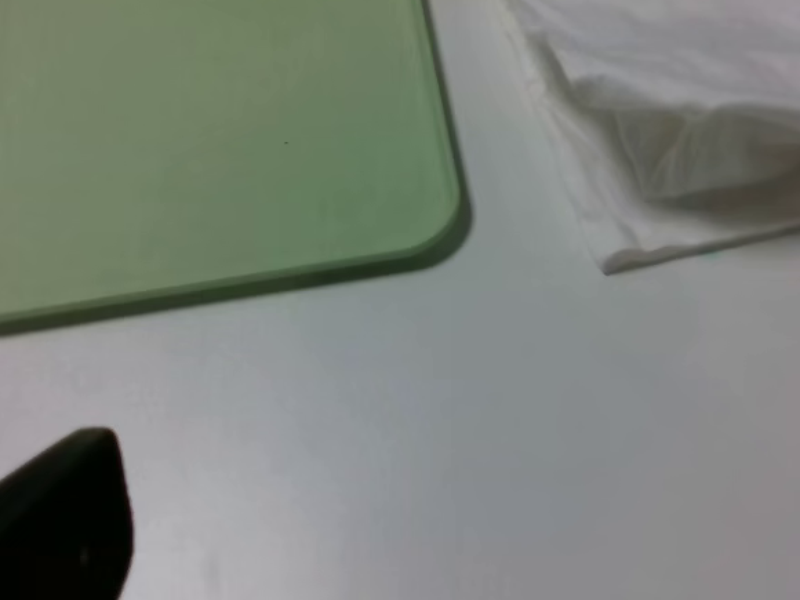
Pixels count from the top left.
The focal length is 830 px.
Please say whether the cloth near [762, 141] lies to the right of the robot's hand. Return a boolean. True
How far forward is the cloth, measured from the fingertips along where the gripper points? Give it in cm. Tell me briefly. It's 24.8 cm.
